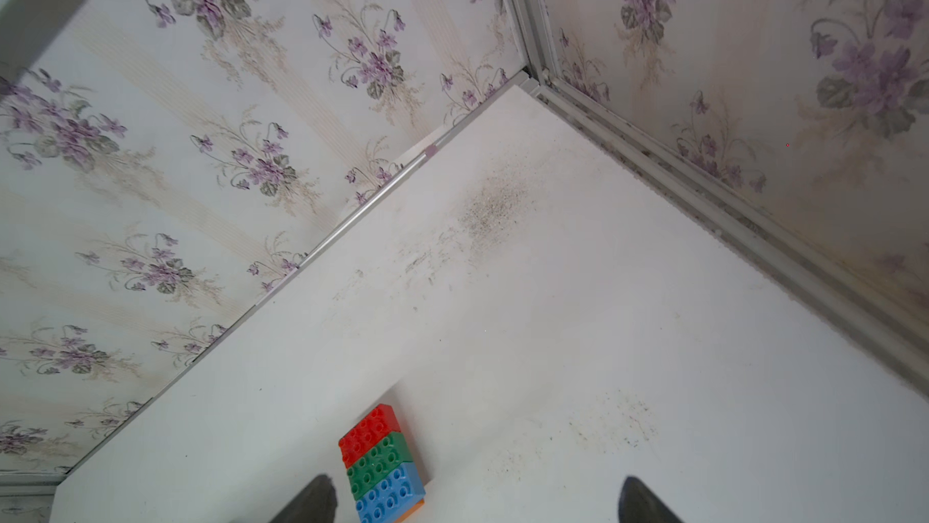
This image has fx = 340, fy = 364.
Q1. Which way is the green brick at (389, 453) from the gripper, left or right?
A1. Left

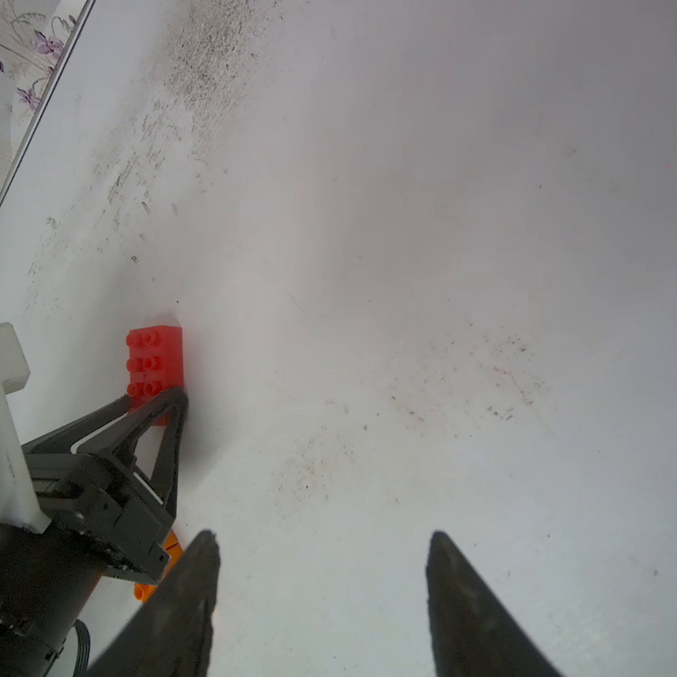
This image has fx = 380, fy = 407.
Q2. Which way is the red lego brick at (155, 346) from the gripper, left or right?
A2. Left

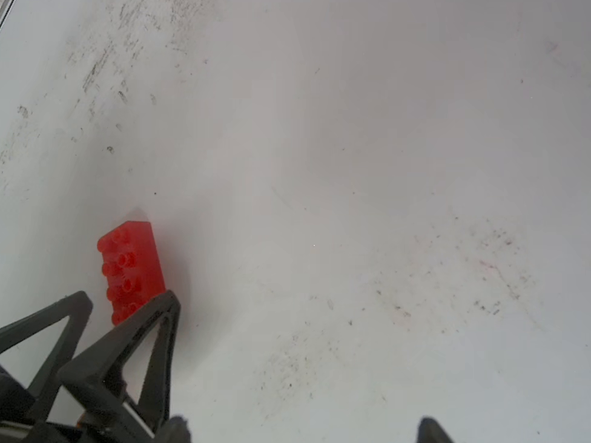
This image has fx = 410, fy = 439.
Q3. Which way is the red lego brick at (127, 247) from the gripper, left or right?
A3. Left

